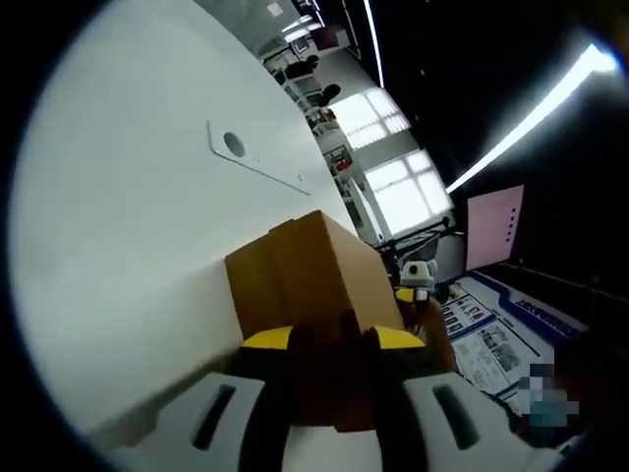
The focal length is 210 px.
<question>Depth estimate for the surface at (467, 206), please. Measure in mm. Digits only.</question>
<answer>744</answer>
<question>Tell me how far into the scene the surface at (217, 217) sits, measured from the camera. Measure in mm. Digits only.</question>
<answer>198</answer>
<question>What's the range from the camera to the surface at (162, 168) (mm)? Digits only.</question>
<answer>141</answer>
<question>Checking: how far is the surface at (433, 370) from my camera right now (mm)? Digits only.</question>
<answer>65</answer>
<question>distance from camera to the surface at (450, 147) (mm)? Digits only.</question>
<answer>3540</answer>
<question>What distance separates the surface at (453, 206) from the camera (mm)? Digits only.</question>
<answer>4659</answer>
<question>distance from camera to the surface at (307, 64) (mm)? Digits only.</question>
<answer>2031</answer>
